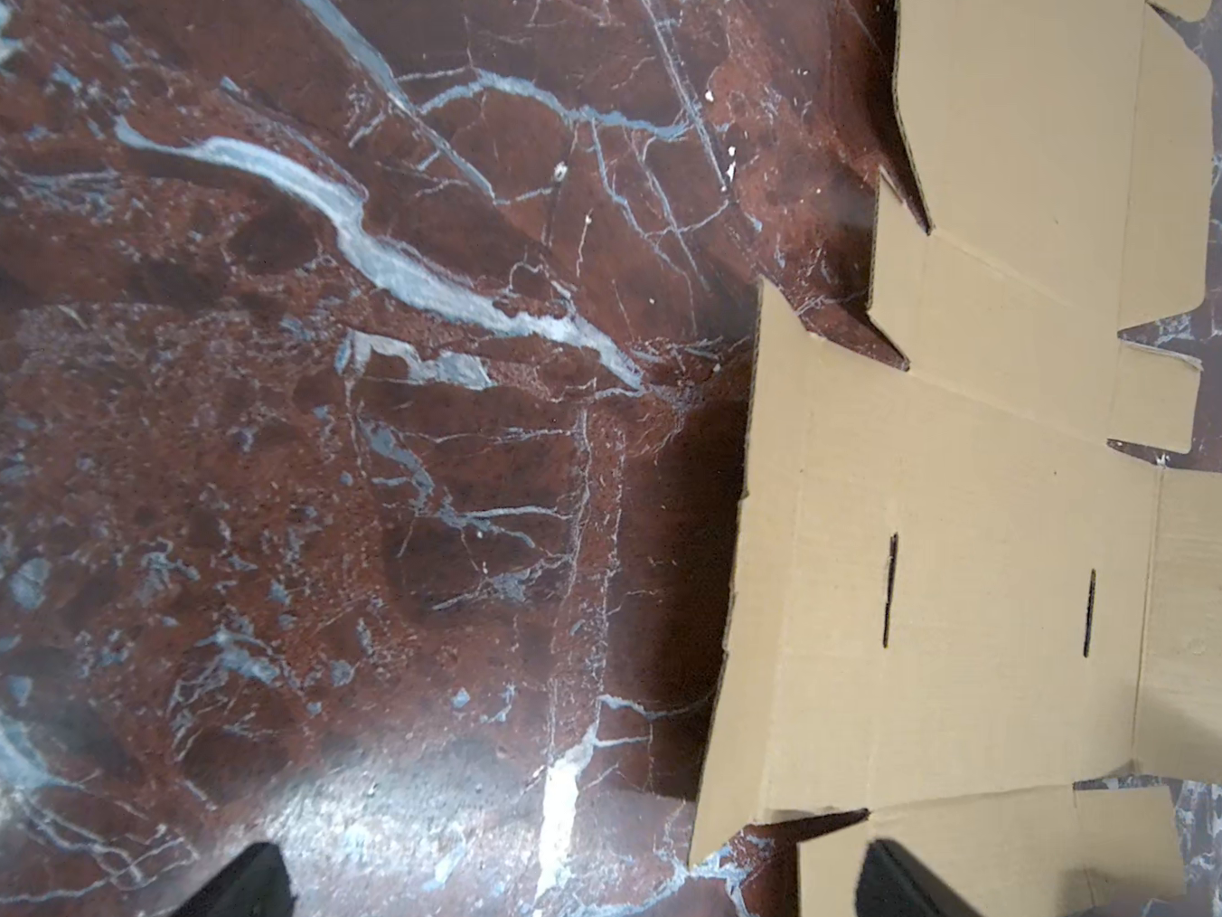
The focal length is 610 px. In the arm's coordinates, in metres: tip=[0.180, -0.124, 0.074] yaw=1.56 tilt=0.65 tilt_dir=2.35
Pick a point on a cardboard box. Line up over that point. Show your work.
Cardboard box: at (994, 628)
Going straight down, the gripper lands at: (450, 736)
Error right in the image ≈ 0.228 m
Error up in the image ≈ 0.006 m
Image right, in the arm's axes = (cos(yaw), sin(yaw)) = (cos(1.56), sin(1.56)) = (0.011, 1.000)
Image up, in the arm's axes = (-sin(yaw), cos(yaw)) = (-1.000, 0.011)
Move = error right × image right + error up × image up = 0.228 × (0.011, 1.000) + 0.006 × (-1.000, 0.011) = (-0.003, 0.228) m
Goal = tip + move = (0.180, -0.124) + (-0.003, 0.228) = (0.177, 0.104) m
Length of the move = √((-0.003)² + 0.228²) = 0.228 m
Lined up already (within 0.02 m)? 0.228 ≥ 0.02, so no
